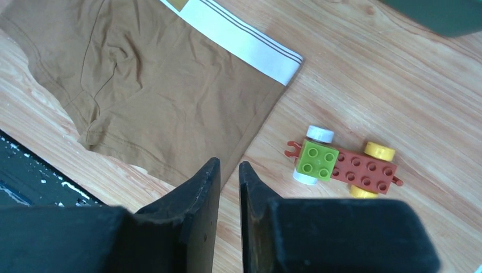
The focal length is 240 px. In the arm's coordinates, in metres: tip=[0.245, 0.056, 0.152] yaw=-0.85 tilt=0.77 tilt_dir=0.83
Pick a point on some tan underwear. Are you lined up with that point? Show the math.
Tan underwear: pixel (166, 78)
Where the gripper would land if it went straight down: (248, 137)
Error right in the picture ≈ -0.097 m
Error up in the picture ≈ 0.071 m
Picture right, in the arm's axes = (cos(yaw), sin(yaw)) = (cos(-0.85), sin(-0.85)) = (0.660, -0.751)
Picture up, in the arm's axes = (-sin(yaw), cos(yaw)) = (0.751, 0.660)
Move = error right · picture right + error up · picture up = -0.097 · (0.660, -0.751) + 0.071 · (0.751, 0.660) = (-0.011, 0.120) m
Target = tip + move = (0.245, 0.056) + (-0.011, 0.120) = (0.234, 0.176) m
Length of the move = √((-0.011)² + 0.120²) = 0.121 m
Lined up (within 0.02 m)? 0.121 ≥ 0.02, so no
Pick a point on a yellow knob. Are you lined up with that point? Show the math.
Yellow knob: pixel (377, 151)
Where the gripper would land if it went straight down: (248, 137)
Error right in the picture ≈ 0.133 m
Error up in the picture ≈ -0.011 m
Picture right, in the arm's axes = (cos(yaw), sin(yaw)) = (cos(-0.85), sin(-0.85)) = (0.660, -0.751)
Picture up, in the arm's axes = (-sin(yaw), cos(yaw)) = (0.751, 0.660)
Move = error right · picture right + error up · picture up = 0.133 · (0.660, -0.751) + (-0.011) · (0.751, 0.660) = (0.080, -0.107) m
Target = tip + move = (0.245, 0.056) + (0.080, -0.107) = (0.325, -0.051) m
Length of the move = √(0.080² + (-0.107)²) = 0.134 m
Lined up (within 0.02 m)? 0.134 ≥ 0.02, so no
